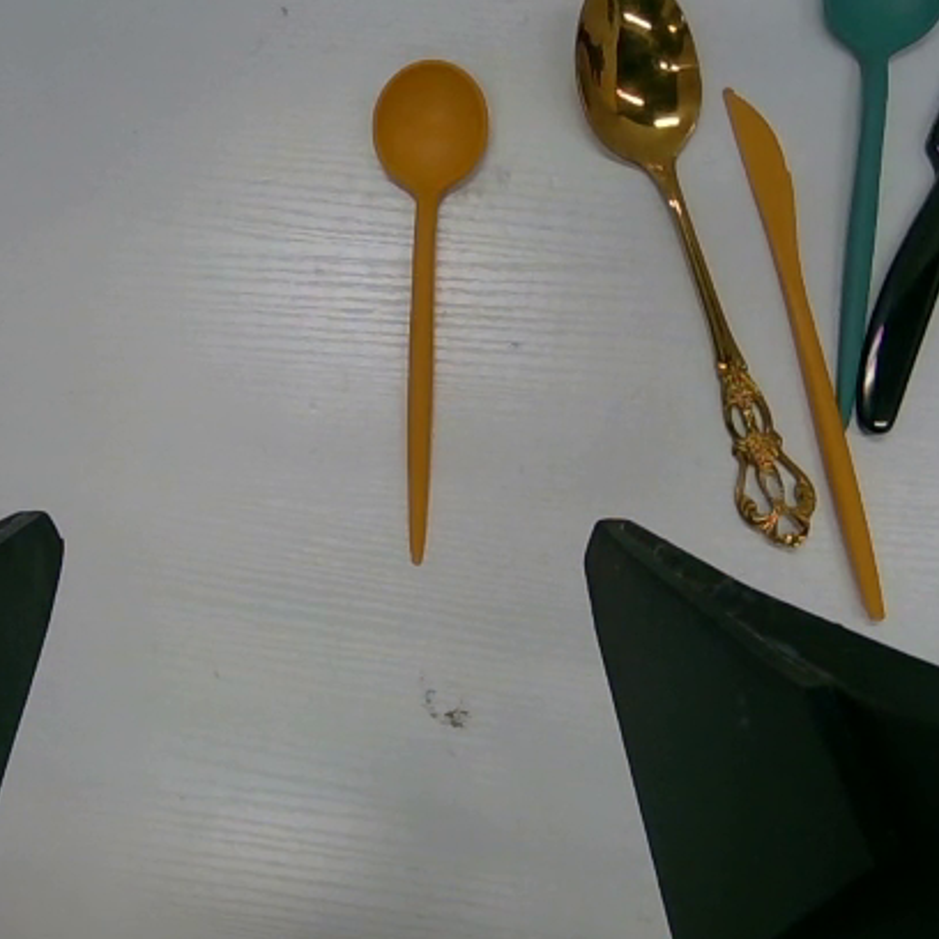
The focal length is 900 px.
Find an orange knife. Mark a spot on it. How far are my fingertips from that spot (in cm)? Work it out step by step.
Where the fingertips would meet: at (320, 536), depth ≈ 14.9 cm
Orange knife: at (802, 330), depth ≈ 30.2 cm
Forward = object depth − fingertip depth = 30.2 − 14.9 = 15.3 cm
Right of the fingertips ≈ 15.7 cm
Down from the fingertips ≈ -5.2 cm
Distance = √(forward² + right² + down²) = √(15.3² + 15.7² + (-5.2)²) = 22.5 cm
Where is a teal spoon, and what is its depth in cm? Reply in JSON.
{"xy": [871, 143], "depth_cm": 30.4}
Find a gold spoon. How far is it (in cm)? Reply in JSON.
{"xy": [663, 166], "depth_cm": 31.2}
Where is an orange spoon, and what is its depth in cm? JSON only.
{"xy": [422, 284], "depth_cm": 32.0}
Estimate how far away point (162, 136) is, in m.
0.344
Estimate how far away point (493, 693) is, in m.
0.303
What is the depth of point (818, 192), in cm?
30.9
